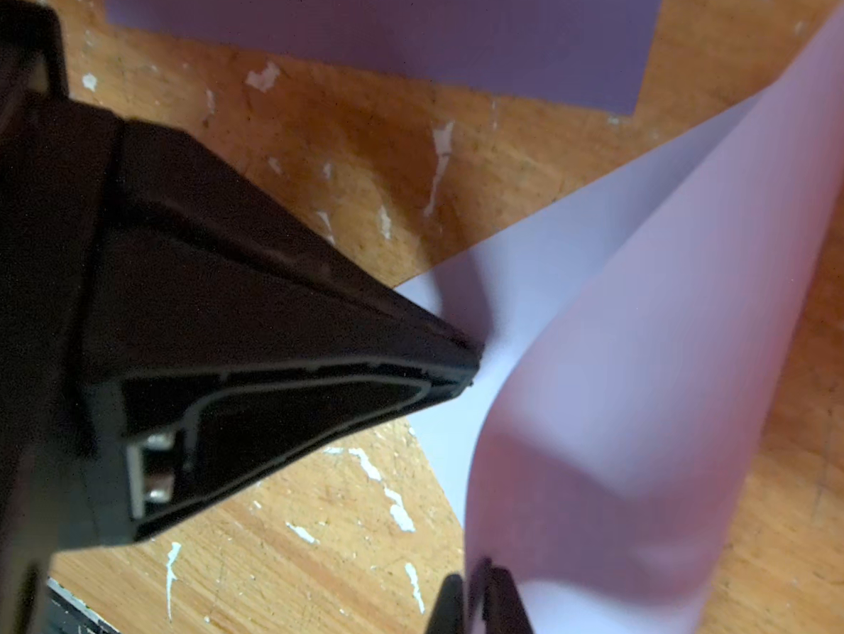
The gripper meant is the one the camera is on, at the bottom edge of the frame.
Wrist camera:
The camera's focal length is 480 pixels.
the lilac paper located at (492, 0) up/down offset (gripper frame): 10.0 centimeters up
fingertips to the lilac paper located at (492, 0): 11.6 centimeters
